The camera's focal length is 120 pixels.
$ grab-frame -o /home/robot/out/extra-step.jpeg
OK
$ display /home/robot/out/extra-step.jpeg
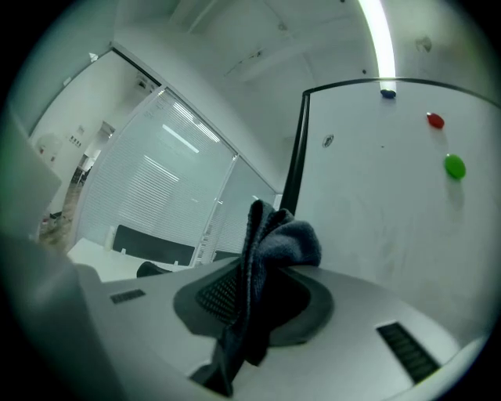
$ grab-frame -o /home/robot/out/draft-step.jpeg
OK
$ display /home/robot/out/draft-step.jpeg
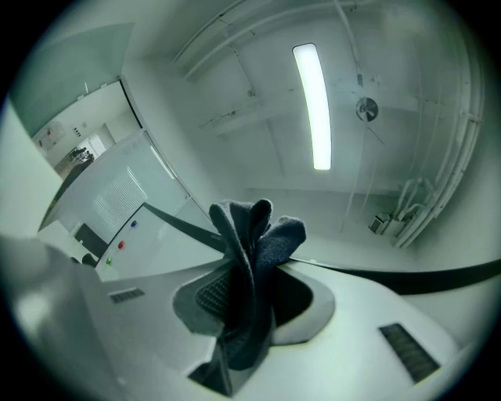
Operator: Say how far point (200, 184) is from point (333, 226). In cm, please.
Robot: Approximately 252 cm.
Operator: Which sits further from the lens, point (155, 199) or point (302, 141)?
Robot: Point (302, 141).
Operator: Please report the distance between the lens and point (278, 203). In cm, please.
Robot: Approximately 267 cm.
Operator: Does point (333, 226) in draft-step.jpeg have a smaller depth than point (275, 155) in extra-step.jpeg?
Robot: Yes.
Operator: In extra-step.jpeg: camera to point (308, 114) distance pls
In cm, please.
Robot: Approximately 18 cm.
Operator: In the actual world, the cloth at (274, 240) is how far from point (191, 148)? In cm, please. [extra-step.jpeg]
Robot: Approximately 144 cm.
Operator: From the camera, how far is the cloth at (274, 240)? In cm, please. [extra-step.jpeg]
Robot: Approximately 9 cm.
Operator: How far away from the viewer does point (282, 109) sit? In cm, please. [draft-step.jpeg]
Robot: Approximately 146 cm.
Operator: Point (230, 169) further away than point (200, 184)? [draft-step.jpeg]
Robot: Yes.
